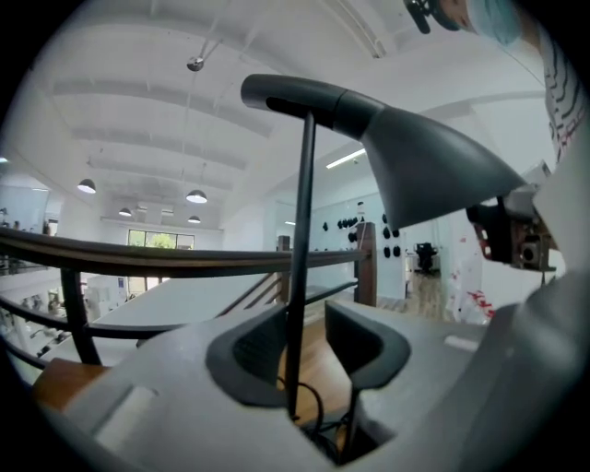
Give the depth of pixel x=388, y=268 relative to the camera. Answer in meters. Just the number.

2.84

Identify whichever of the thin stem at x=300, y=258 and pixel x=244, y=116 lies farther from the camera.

pixel x=244, y=116

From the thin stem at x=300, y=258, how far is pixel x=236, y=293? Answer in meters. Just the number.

2.09

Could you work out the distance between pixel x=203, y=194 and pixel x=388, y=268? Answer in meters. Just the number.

4.83

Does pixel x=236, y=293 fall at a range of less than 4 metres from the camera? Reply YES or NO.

YES

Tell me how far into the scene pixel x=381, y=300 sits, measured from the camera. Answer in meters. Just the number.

2.67

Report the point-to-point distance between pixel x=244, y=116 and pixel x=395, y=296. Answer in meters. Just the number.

5.20

